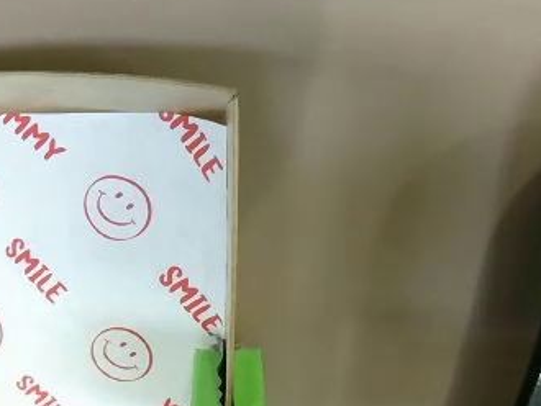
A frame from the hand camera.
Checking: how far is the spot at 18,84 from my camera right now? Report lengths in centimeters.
12.5 centimeters.
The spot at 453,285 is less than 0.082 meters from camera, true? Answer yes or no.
No.
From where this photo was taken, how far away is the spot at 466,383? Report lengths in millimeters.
160 millimeters.
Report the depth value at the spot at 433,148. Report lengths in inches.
5.6 inches.
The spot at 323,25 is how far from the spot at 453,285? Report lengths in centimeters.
7.5 centimeters.
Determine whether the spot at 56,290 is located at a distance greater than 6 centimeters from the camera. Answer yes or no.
Yes.
